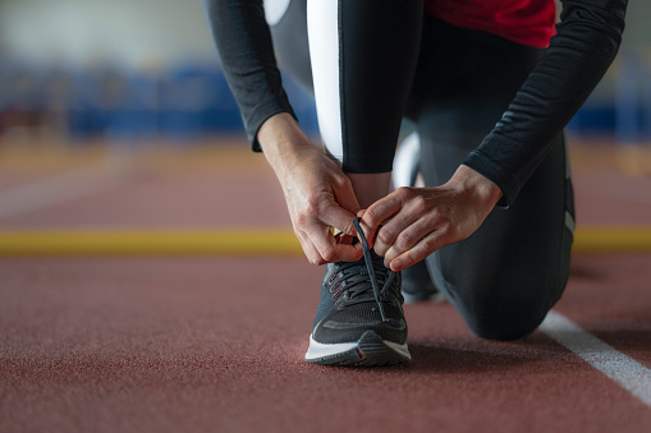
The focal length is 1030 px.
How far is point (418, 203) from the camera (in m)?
1.019
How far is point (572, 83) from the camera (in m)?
1.083
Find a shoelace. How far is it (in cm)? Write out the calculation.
Location: (372, 270)
Opposite edges: (357, 217), (385, 321)
Size in the image = √((385 − 357)² + (321 − 217)²) = 108 px
Actual size ≈ 11.0 cm
Distance from the camera = focal length × actual size / size in the image = 1030 × 11.0 / 108 = 104.9 cm
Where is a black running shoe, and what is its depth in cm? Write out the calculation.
Location: (360, 316)
Opposite edges: (353, 364), (356, 220)
Size in the image = √((356 − 353)² + (364 − 220)²) = 144 px
Actual size ≈ 15.1 cm
Distance from the camera = focal length × actual size / size in the image = 1030 × 15.1 / 144 = 108.0 cm
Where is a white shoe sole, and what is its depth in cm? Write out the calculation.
Location: (358, 351)
Opposite edges: (306, 353), (408, 351)
Size in the image = √((408 − 306)² + (353 − 351)²) = 102 px
Actual size ≈ 10.4 cm
Distance from the camera = focal length × actual size / size in the image = 1030 × 10.4 / 102 = 105.0 cm
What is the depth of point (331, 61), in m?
1.114
